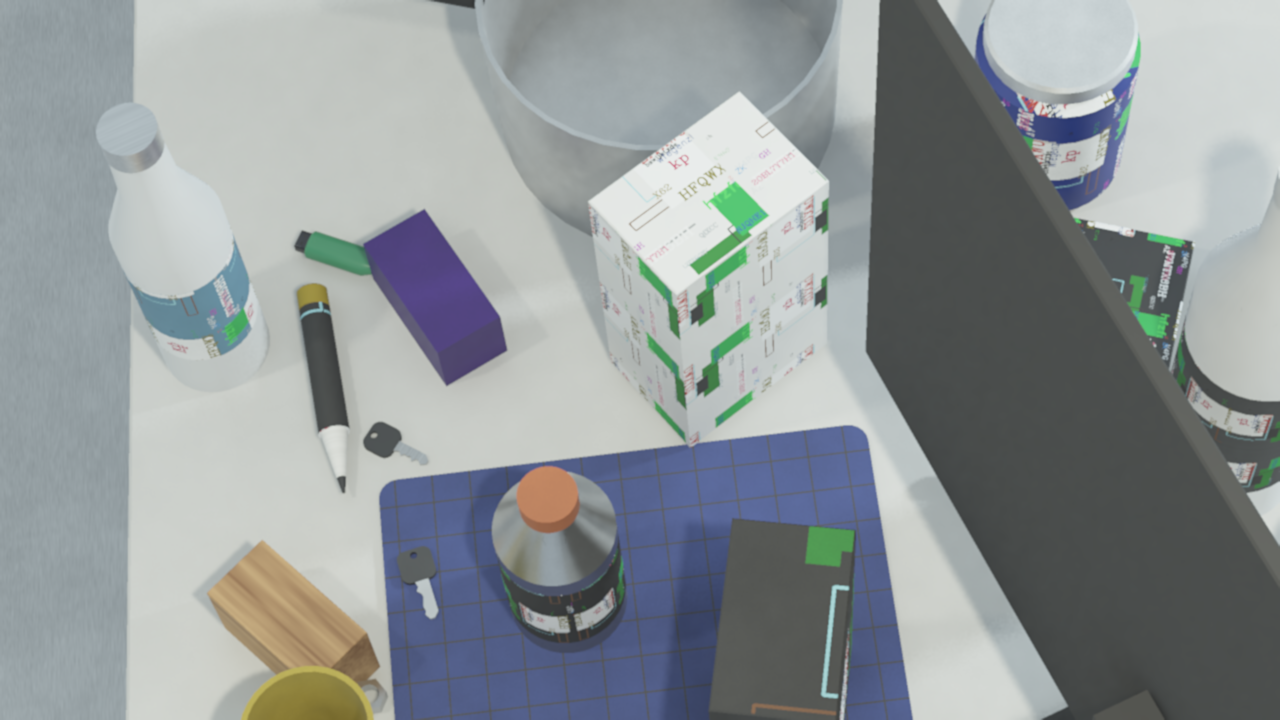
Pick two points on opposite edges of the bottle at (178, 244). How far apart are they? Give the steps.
True size ≈ 5.8 cm
Opposite edges: (122, 267), (228, 225)
Size in pixels = sqrt((228 - 122)^2 + (267 - 225)^2) = 114 px
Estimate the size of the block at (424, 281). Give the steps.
True size ≈ 9.1 cm
Opposite edges: (389, 229), (482, 365)
Size in pixels = sqrt((482 - 389)^2 + (365 - 229)^2) = 165 px
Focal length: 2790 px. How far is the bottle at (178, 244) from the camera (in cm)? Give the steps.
Depth = focal length * true size / size in pixels = 2790 * 5.8 / 114 = 141.9 cm
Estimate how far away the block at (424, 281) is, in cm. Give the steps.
Depth = focal length * true size / size in pixels = 2790 * 9.1 / 165 = 153.9 cm
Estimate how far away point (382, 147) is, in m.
1.61
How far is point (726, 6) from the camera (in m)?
1.64
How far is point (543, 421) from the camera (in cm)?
152.7
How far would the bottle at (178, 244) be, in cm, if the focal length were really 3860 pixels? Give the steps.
Depth = focal length * true size / size in pixels = 3860 * 5.8 / 114 = 196.4 cm
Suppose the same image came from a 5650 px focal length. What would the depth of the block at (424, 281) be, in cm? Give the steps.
Depth = focal length * true size / size in pixels = 5650 * 9.1 / 165 = 311.6 cm
